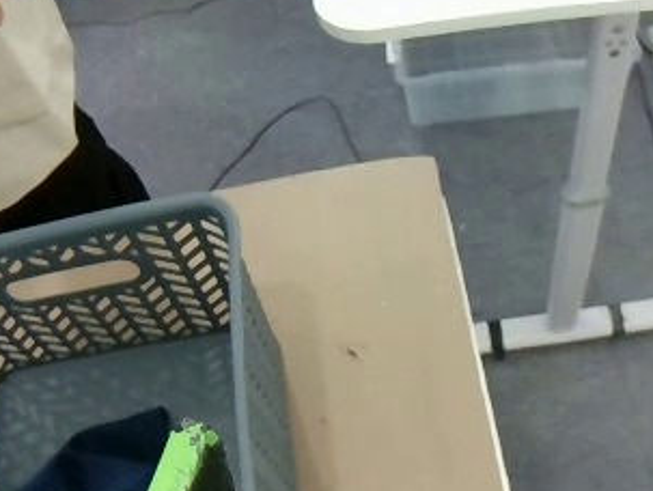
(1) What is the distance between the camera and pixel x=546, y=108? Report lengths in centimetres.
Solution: Close to 165.9 cm.
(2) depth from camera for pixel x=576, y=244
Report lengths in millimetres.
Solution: Pixel x=576, y=244 sits about 1100 mm away.
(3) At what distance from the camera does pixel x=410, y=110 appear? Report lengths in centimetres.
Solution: Looks like 170.0 cm.
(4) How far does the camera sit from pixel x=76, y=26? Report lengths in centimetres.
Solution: Looks like 211.8 cm.
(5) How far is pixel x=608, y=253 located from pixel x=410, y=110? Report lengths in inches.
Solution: Close to 21.2 in.
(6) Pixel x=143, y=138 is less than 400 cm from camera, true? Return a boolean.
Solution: True
